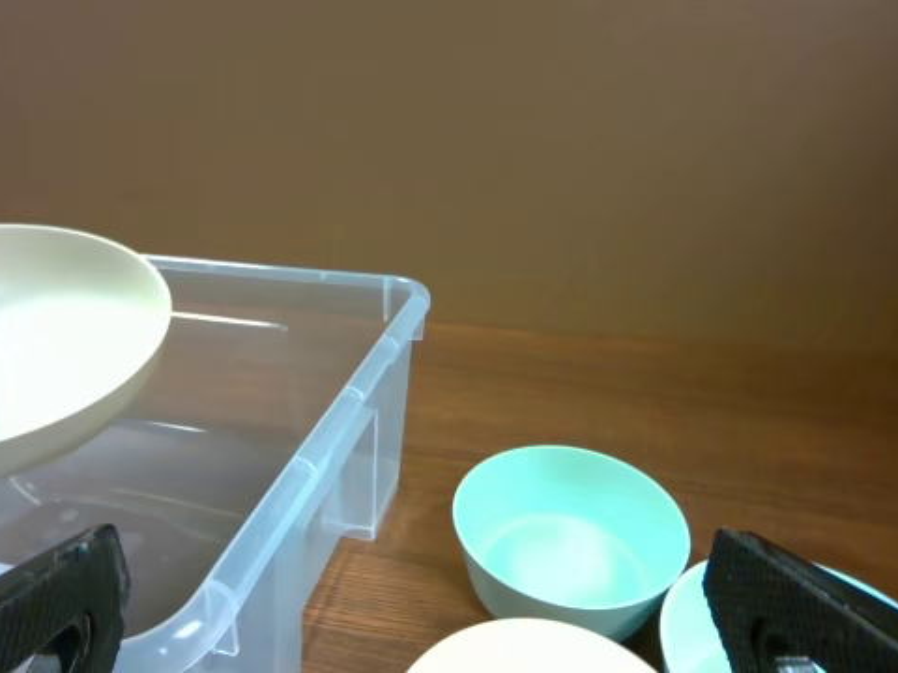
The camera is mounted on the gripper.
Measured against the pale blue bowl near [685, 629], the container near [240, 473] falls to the left in the image.
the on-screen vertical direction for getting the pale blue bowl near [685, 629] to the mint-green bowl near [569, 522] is up
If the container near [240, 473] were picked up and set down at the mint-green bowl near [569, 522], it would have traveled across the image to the right.
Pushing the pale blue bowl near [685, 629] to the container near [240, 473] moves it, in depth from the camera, farther
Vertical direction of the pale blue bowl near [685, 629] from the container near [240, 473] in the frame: down
